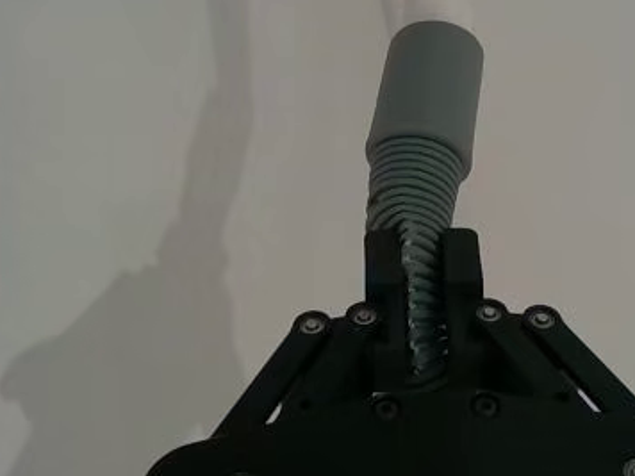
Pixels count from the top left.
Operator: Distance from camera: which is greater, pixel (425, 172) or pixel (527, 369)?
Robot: pixel (425, 172)
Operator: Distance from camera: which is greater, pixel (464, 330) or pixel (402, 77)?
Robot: pixel (402, 77)
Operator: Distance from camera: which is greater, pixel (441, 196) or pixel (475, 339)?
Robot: pixel (441, 196)
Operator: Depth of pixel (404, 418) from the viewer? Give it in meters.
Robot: 0.116 m
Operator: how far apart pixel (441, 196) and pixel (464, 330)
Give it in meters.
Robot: 0.036 m
